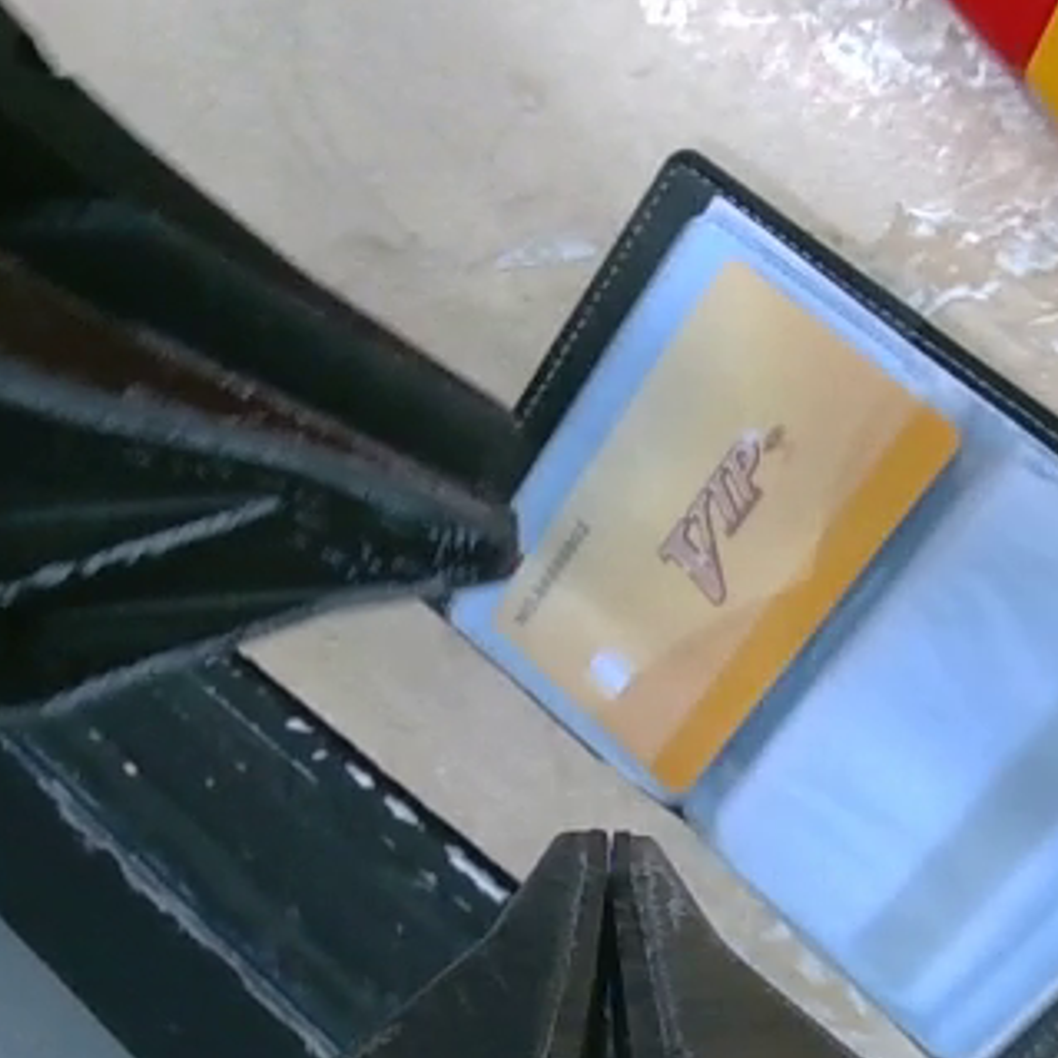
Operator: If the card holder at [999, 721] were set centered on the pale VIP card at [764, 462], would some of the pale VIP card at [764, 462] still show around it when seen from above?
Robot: No.
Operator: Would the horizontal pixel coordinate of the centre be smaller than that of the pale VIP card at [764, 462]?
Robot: Yes.
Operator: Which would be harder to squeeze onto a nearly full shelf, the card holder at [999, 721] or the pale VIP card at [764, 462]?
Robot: The card holder.
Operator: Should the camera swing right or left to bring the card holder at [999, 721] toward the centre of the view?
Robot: Right.
